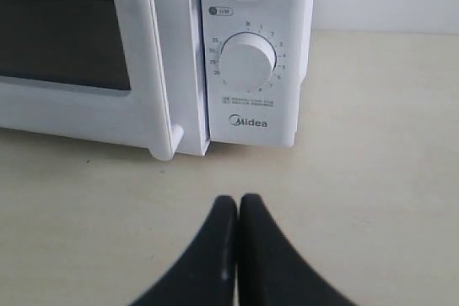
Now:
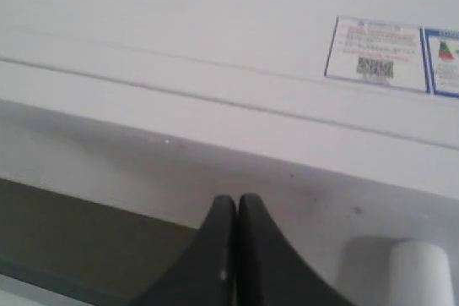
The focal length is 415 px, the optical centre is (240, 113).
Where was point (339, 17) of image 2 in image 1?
out of view
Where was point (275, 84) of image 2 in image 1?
out of view
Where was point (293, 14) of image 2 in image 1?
out of view
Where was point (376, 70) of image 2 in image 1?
out of view
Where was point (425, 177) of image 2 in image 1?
out of view
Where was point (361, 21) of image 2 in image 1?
out of view
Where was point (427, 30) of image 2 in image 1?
out of view
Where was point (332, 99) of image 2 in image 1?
out of view
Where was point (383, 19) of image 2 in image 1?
out of view
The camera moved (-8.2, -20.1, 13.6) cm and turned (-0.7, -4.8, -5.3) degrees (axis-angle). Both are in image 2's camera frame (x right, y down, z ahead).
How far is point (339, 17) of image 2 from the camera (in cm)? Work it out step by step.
Match in image 1: out of view, so can't triangulate
Estimated depth ≈ 24.7 cm
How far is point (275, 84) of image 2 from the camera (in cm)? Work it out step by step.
Match in image 1: out of view, so can't triangulate
Estimated depth ≈ 18.7 cm
